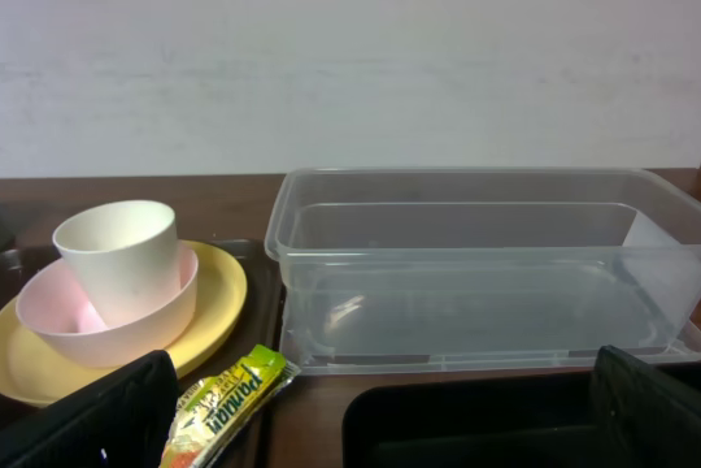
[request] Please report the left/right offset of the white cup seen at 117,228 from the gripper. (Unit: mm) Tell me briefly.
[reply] That's 199 mm left.
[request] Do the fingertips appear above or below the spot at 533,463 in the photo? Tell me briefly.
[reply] In the photo, the fingertips are above the spot at 533,463.
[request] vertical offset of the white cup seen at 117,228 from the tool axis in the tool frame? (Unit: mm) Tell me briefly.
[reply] You'd move 59 mm down.
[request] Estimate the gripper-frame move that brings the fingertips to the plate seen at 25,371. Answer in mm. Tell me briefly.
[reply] It's 241 mm left, 135 mm down and 148 mm forward.
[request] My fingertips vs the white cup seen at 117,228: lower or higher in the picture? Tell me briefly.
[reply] In the picture, the fingertips appear lower than the white cup seen at 117,228.
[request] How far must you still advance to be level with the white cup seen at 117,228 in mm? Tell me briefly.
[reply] 220 mm.
